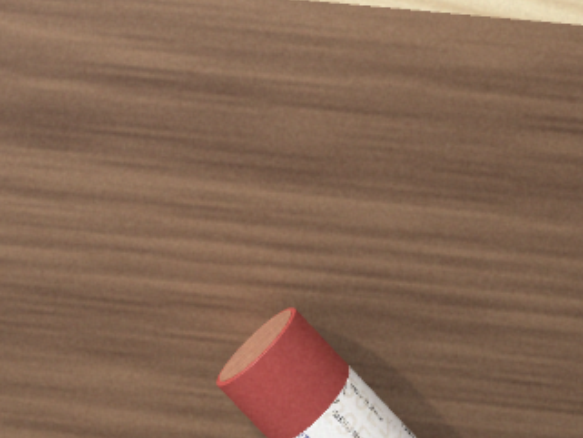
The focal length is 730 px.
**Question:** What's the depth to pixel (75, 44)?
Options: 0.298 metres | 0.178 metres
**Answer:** 0.178 metres

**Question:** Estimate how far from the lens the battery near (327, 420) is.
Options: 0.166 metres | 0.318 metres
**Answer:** 0.166 metres

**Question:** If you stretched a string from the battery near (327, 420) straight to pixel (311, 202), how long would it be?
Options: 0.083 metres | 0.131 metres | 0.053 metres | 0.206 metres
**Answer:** 0.053 metres

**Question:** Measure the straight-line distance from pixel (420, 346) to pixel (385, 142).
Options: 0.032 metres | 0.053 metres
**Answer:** 0.053 metres

